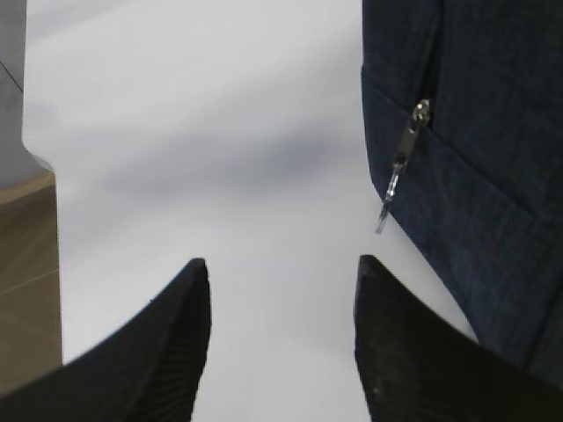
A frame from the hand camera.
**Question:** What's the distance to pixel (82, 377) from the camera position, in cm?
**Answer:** Roughly 6.6 cm

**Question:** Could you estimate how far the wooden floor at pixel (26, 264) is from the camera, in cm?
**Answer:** Roughly 121.6 cm

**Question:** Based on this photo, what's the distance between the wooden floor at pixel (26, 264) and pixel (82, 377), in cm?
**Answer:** Roughly 134.9 cm

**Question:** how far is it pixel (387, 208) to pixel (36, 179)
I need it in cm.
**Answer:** Roughly 141.5 cm

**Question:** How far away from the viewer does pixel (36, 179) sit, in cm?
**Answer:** Roughly 136.9 cm

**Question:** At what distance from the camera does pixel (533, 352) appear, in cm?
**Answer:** Roughly 14.4 cm

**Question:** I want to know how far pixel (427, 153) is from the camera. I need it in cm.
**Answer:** Roughly 15.6 cm

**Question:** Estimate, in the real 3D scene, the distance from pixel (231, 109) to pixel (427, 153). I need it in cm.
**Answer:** Roughly 20.7 cm

